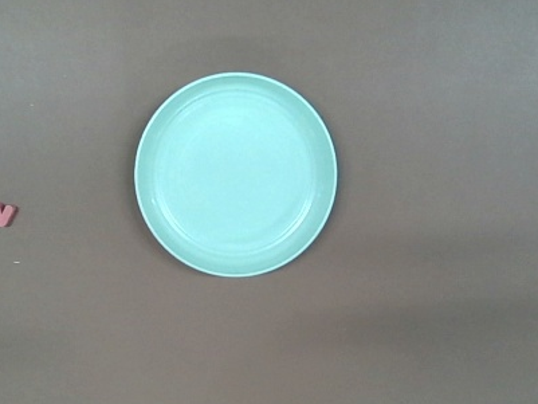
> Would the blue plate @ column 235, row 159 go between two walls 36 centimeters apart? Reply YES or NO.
YES.
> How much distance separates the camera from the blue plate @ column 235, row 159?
0.523 meters.
